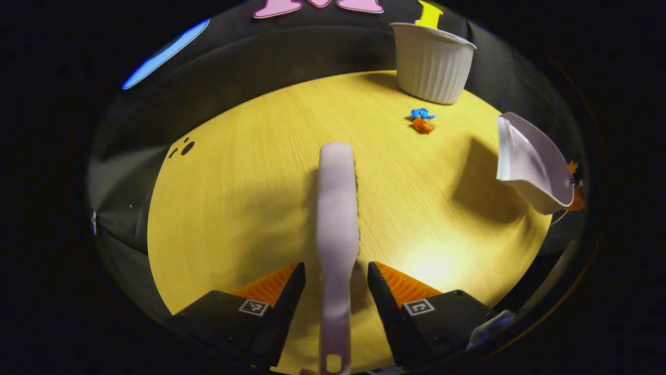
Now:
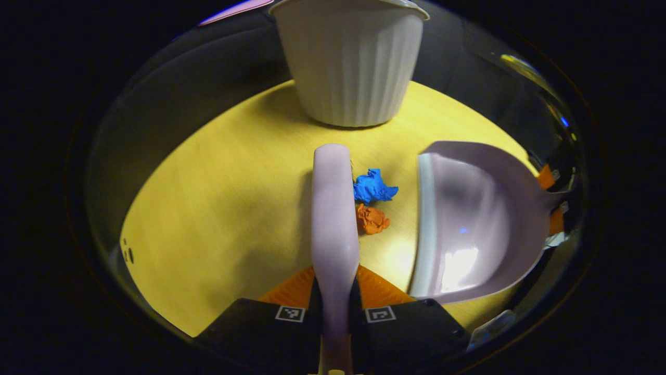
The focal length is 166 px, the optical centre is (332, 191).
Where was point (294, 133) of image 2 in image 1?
[395, 94]
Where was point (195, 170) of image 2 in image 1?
[319, 94]
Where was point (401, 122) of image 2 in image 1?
[458, 108]
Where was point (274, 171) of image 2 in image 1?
[385, 104]
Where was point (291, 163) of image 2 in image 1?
[395, 104]
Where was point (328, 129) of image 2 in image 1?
[412, 97]
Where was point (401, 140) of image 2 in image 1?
[455, 114]
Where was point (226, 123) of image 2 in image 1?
[343, 80]
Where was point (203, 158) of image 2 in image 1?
[326, 90]
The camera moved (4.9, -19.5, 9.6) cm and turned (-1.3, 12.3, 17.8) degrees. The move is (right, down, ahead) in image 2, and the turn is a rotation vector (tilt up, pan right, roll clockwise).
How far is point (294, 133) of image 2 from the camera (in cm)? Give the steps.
Same point in image 1: (395, 94)
Lens distortion: too large to triangulate
Estimated depth ≈ 22.3 cm
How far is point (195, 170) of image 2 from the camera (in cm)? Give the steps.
Same point in image 1: (319, 94)
Lens distortion: too large to triangulate
Estimated depth ≈ 20.6 cm
